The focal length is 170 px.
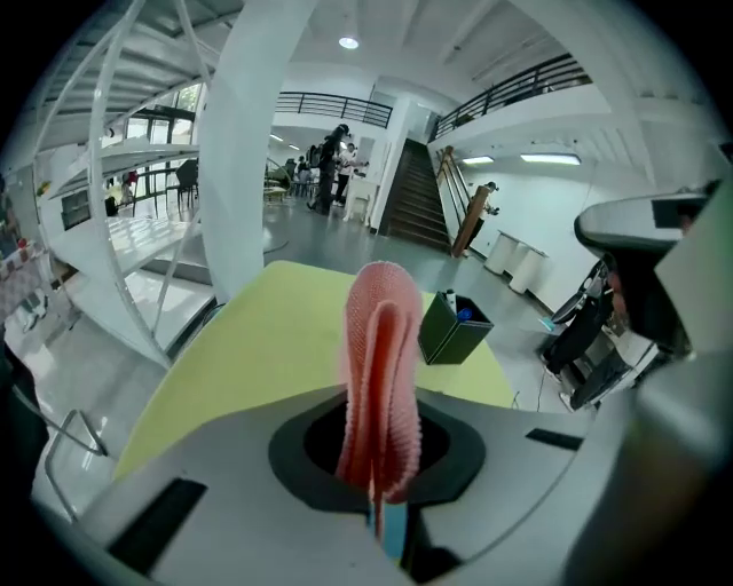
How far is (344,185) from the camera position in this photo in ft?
10.585

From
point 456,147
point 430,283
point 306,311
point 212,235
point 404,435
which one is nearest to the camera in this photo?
point 404,435

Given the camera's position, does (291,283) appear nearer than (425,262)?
Yes

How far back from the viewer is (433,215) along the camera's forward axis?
3024 millimetres

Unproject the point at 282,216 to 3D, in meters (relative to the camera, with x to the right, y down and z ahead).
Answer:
(-1.288, -1.192, 2.299)

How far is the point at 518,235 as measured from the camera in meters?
2.493

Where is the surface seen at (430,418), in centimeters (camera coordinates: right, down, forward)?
(2.8, 5.5, 6.6)

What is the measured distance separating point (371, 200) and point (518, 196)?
283.8 cm

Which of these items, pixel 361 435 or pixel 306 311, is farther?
pixel 306 311

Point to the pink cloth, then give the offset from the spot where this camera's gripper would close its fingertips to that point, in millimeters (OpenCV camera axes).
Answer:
(381,365), offset (-1, -18, -25)

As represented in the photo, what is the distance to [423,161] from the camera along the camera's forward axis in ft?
12.548

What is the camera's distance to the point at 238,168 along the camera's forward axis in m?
0.519

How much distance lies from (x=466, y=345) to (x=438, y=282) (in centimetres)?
159.2

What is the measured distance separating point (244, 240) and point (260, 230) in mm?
125

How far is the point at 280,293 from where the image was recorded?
0.368 metres

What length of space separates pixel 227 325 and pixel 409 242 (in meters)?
2.715

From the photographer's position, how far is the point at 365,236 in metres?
2.355

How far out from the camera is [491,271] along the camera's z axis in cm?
276.4
